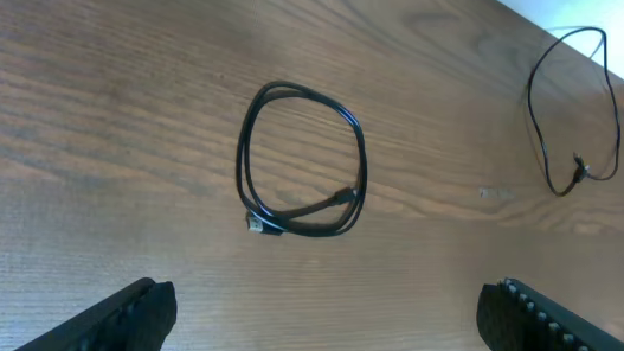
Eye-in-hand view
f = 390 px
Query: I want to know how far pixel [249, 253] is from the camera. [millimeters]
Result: Roughly 350 mm.
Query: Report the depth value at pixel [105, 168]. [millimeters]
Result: Roughly 297 mm.
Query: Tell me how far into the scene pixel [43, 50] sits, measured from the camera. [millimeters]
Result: Roughly 281 mm.
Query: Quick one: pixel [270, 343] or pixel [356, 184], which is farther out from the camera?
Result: Pixel [356, 184].
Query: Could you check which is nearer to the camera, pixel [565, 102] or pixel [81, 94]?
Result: Pixel [81, 94].
